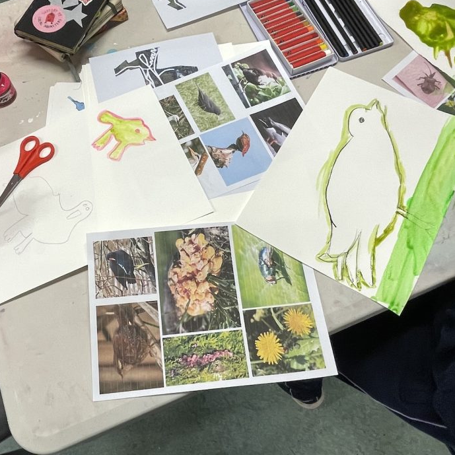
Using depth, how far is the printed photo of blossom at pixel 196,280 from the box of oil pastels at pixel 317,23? 44.3 centimeters
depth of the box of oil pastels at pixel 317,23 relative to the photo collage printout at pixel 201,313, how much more 15.9 centimeters
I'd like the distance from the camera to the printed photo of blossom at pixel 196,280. 73.8 centimeters
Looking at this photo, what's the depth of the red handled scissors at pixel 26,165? 81.3 centimeters
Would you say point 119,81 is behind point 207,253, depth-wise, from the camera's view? yep
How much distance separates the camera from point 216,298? 72.9 centimeters
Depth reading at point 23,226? 77.5 centimeters
